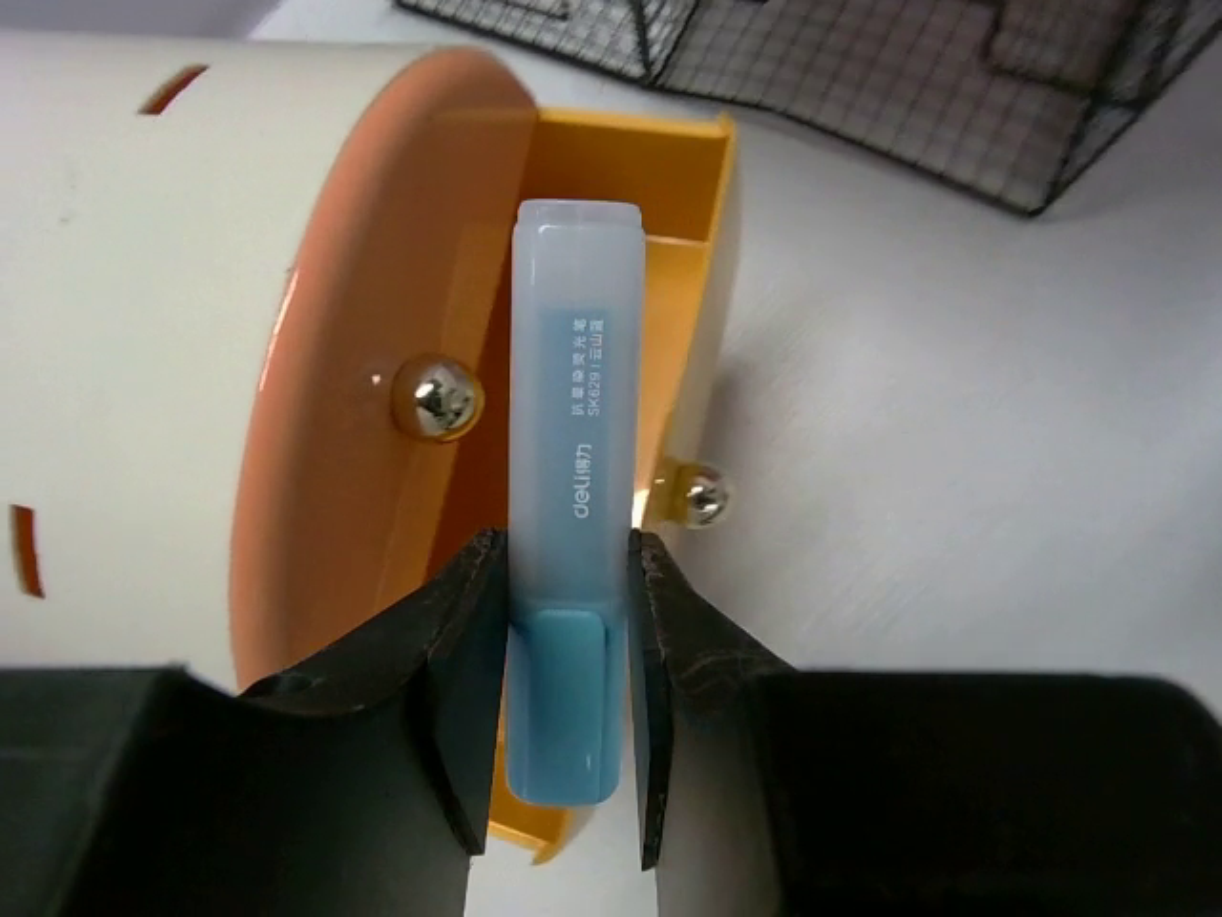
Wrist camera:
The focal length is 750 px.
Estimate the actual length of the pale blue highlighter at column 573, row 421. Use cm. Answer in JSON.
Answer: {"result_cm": 11.0}
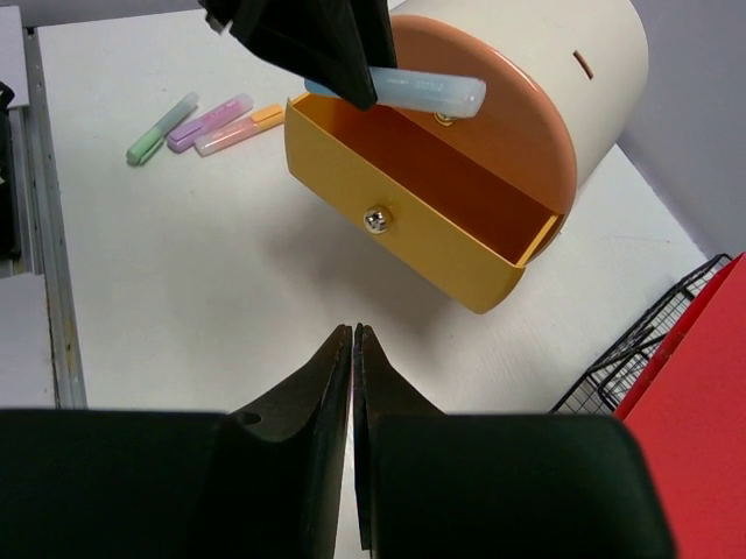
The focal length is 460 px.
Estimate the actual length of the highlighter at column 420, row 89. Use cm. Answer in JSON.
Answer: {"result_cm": 6.4}
